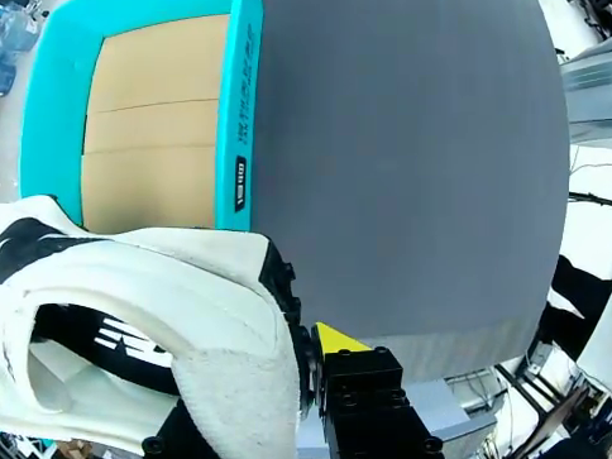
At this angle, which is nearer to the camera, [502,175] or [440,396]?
[502,175]

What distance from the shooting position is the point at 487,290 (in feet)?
1.295

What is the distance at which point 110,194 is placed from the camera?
322 mm

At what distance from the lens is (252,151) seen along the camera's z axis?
1.072ft

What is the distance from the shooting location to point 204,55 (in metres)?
0.293

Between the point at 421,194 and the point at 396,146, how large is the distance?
0.252 ft

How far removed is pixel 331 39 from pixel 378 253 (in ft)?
1.015

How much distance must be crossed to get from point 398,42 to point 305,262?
0.352 metres

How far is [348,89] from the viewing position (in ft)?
1.044

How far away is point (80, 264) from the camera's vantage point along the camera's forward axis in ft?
0.201

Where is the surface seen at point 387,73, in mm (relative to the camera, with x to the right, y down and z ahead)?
(116, -216, 316)

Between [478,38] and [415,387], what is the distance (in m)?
0.984

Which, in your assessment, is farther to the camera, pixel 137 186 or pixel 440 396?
pixel 440 396

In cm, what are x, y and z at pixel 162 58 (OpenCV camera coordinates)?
(-20.6, -24.8, 28.9)

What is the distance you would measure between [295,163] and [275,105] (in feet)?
0.269

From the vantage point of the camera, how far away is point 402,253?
1.207 feet

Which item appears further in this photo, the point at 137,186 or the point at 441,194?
the point at 441,194

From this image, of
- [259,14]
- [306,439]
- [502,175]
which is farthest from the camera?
[306,439]

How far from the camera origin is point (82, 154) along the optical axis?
0.304 m

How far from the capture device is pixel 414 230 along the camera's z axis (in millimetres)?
362

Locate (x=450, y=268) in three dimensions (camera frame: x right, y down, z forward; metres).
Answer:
(0.231, 0.063, 0.379)

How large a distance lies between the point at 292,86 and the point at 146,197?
25.4cm

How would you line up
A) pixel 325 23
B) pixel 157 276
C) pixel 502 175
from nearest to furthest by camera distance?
pixel 157 276 → pixel 325 23 → pixel 502 175
